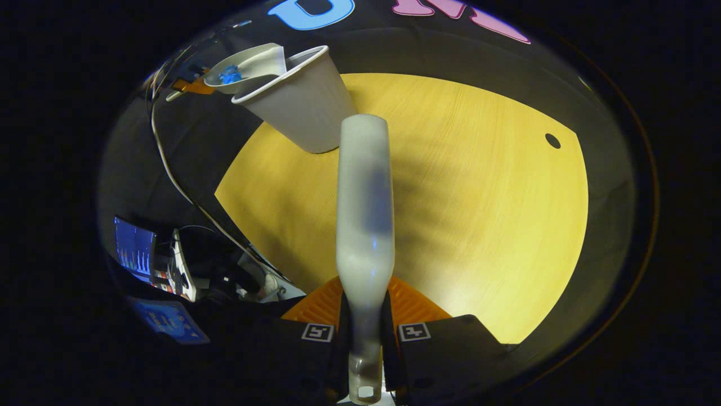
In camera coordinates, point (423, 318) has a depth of 78 mm.
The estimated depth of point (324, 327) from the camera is 65 mm.
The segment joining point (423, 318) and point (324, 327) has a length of 54 mm.
